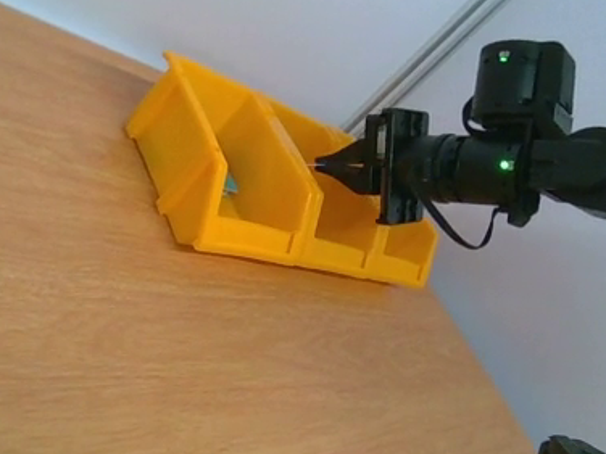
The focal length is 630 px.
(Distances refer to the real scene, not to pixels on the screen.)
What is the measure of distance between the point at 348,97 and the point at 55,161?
0.578 m

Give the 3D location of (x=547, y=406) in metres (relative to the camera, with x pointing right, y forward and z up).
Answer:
(0.288, 0.776, -0.215)

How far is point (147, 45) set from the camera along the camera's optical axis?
706 mm

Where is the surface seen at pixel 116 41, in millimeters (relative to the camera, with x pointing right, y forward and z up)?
(-204, 680, 204)

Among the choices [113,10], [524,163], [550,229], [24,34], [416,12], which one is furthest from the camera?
[416,12]

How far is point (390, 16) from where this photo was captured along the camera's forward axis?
86.3cm

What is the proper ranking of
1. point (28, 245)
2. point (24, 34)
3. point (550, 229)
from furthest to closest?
point (550, 229), point (24, 34), point (28, 245)

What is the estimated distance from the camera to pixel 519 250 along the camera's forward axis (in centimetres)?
82.9

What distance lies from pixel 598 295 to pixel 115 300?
59.2 cm

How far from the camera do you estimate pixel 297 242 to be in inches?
21.78

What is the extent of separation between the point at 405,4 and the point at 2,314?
0.693m

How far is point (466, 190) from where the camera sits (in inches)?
20.59

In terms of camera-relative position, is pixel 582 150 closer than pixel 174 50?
Yes

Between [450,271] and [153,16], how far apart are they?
500 millimetres

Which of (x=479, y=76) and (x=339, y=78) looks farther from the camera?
(x=339, y=78)

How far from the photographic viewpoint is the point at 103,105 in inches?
22.02

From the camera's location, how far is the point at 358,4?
0.816m

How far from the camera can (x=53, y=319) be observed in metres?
0.356

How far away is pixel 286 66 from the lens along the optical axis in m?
0.842

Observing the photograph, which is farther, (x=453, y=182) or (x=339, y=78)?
(x=339, y=78)

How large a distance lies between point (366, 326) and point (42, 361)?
0.376 meters

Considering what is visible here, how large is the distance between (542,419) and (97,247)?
592 millimetres

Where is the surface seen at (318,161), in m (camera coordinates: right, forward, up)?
(0.014, 0.627, 0.063)
